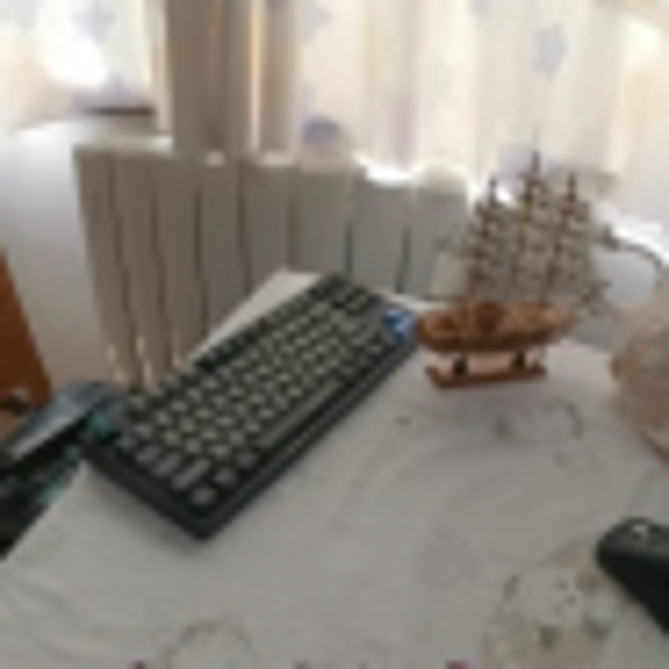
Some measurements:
the white table at (363, 607) to pixel (226, 363) dist (millimetres): 255
mouse position in the image: (658, 571)
range to the little model ship (millimetres): 578
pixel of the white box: white box not found
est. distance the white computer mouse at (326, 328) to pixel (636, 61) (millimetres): white computer mouse not found
